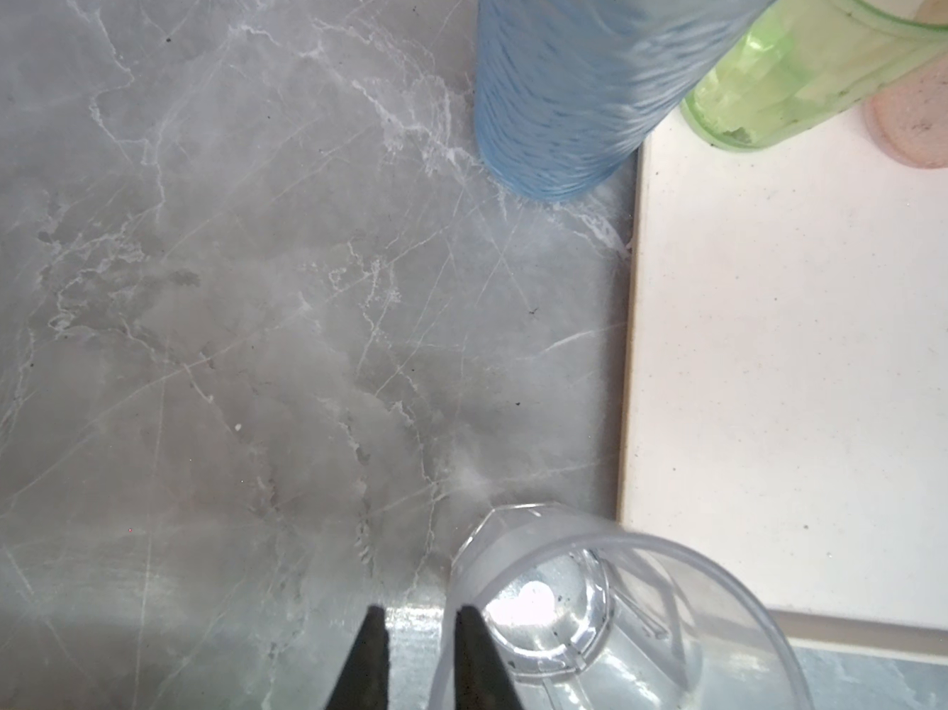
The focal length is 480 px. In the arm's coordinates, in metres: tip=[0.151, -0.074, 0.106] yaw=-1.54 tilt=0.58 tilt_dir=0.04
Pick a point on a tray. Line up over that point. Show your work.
Tray: pixel (863, 388)
Where the gripper would land: (419, 527)
Error right in the image ≈ 0.179 m
Error up in the image ≈ 0.052 m
Image right, in the arm's axes = (cos(yaw), sin(yaw)) = (cos(-1.54), sin(-1.54)) = (0.031, -1.000)
Image up, in the arm's axes = (-sin(yaw), cos(yaw)) = (1.000, 0.031)
Move = error right × image right + error up × image up = 0.179 × (0.031, -1.000) + 0.052 × (1.000, 0.031) = (0.058, -0.177) m
New position = tip + move = (0.151, -0.074) + (0.058, -0.177) = (0.209, -0.251) m
Distance to move = √(0.058² + (-0.177)²) = 0.186 m
Lined up already (within 0.02 m)? 0.186 ≥ 0.02, so no
